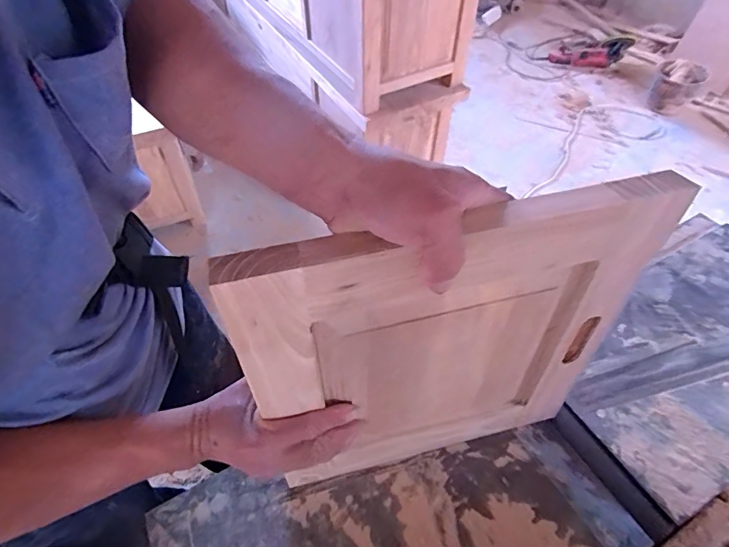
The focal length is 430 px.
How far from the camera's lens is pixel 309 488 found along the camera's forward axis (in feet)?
1.66

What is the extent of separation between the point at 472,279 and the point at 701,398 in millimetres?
475

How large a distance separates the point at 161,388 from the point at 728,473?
0.69 metres

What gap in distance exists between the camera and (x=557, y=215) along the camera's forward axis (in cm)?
30.2

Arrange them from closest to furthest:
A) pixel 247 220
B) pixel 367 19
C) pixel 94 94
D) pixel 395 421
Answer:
pixel 94 94 < pixel 395 421 < pixel 367 19 < pixel 247 220

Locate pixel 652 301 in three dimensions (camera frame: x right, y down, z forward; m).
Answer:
(0.443, 0.044, 0.688)

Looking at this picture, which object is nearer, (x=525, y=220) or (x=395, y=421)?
(x=525, y=220)

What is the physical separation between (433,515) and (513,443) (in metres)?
0.14

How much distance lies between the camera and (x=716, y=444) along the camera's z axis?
549 millimetres

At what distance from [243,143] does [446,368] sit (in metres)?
0.26

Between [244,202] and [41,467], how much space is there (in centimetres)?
173.6

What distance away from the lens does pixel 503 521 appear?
1.608ft

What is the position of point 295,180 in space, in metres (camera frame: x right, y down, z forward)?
(-0.045, -0.060, 0.280)

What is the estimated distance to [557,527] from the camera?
19.13 inches

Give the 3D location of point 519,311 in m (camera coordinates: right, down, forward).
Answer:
(0.129, 0.032, 0.369)

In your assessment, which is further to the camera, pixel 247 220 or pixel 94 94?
pixel 247 220

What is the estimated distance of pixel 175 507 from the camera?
0.49 m

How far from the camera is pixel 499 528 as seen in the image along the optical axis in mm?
485

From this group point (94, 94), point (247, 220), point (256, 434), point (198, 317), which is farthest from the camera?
point (247, 220)

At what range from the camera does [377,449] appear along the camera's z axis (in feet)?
1.62

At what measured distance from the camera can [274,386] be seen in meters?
0.35

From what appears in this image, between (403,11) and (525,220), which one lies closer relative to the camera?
(525,220)

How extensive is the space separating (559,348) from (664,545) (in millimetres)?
264
